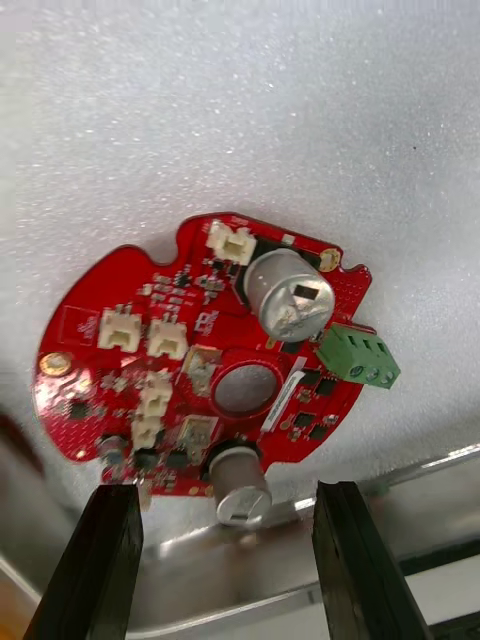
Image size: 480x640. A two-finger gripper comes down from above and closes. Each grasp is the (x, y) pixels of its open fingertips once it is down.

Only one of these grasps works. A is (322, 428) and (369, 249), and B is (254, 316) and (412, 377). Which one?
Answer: A

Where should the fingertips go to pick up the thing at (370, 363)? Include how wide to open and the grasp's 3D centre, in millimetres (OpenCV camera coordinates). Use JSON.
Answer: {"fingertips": [[330, 395], [375, 294]], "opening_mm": 33, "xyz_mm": [33, 10, 106]}

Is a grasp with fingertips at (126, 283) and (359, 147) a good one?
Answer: No

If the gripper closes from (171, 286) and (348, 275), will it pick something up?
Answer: Yes

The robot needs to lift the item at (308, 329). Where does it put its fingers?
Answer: [[195, 314], [341, 217]]

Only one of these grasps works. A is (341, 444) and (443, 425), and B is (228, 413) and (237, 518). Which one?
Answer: B

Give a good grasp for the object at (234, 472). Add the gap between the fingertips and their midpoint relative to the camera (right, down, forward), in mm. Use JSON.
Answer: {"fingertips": [[170, 479], [291, 462]], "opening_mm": 37, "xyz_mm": [1, 49, 118]}

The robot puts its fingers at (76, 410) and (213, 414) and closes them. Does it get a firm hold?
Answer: Yes

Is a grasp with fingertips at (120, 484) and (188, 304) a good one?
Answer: No

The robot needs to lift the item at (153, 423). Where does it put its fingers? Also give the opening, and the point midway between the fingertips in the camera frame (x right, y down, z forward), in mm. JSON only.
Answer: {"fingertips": [[91, 399], [201, 410]], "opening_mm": 29, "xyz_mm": [-21, 25, 102]}

